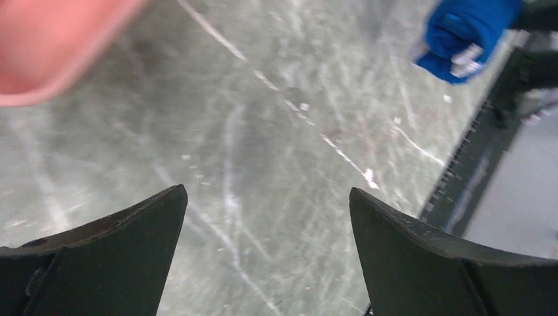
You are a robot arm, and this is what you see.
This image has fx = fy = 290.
1. How far must I translate sideways so my jaws align with the pink tray at (58, 33)? In centimeters, please.
Left by 14.4 cm
2. Estimate how much forward motion is left before the fingertips come level with the pink tray at (58, 33). In centimeters, please.
10.5 cm
